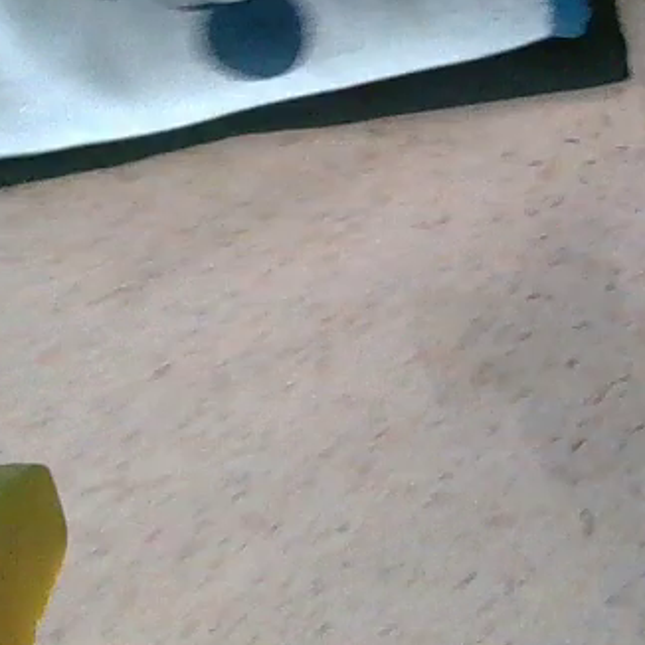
**Question:** How far does the hand need to go straight ahead to be even with the navy t-shirt at (604, 50)?
a. 9.2 cm
b. 16.3 cm
c. 28.7 cm
d. 50.6 cm
**Answer:** b.

**Question:** Tell me the sideways distance I'd have to cover to line up with the navy t-shirt at (604, 50).
a. 5.0 cm to the left
b. 5.0 cm to the right
**Answer:** b.

**Question:** up or down, gripper frame, gripper line to the navy t-shirt at (604, 50), how far
**Answer:** 1.4 cm up

